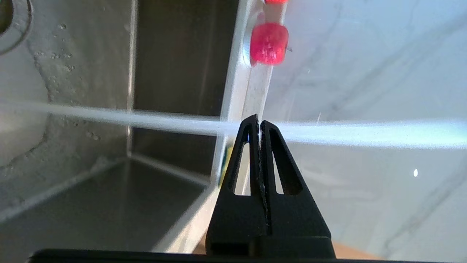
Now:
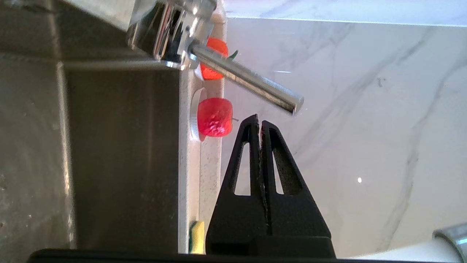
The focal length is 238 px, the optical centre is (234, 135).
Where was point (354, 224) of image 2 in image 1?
[392, 183]
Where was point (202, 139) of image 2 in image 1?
[252, 65]
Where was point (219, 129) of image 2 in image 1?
[271, 55]
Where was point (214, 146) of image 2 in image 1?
[263, 76]
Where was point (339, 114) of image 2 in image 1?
[407, 63]
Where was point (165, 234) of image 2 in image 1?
[204, 145]
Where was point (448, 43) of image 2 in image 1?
out of view
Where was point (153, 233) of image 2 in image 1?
[194, 141]
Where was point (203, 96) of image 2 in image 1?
[261, 20]
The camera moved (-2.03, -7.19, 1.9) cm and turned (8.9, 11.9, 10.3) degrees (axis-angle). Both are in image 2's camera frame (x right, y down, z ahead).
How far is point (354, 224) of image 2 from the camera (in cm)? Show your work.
Match in image 1: (392, 183)
Lens distortion: small
With the camera's turn undone = (392, 183) rotated by (-8.9, -11.9, -10.3) degrees = (341, 192)
Shift in y = 192 - 224 = -32 px
Pixels from centre = 192 - 135 = 57 px
Depth = (focal length · move down - pixels from centre · move ahead) / shift = (238 · (-7.19) - 57 · 1.9) / (-32) = (-1711.22 - 108.3) / (-32) = -1819.52 / (-32) = 56.9 cm
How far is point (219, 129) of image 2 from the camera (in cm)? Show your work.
Match in image 1: (271, 55)
Lens distortion: small
With the camera's turn undone = (271, 55) rotated by (-8.9, -11.9, -10.3) degrees = (210, 94)
Shift in y = 94 - 129 = -35 px
Pixels from centre = 94 - 135 = -41 px
Depth = (focal length · move down - pixels from centre · move ahead) / shift = (238 · (-7.19) - (-41) · 1.9) / (-35) = (-1711.22 - (-77.9)) / (-35) = -1633.32 / (-35) = 46.7 cm
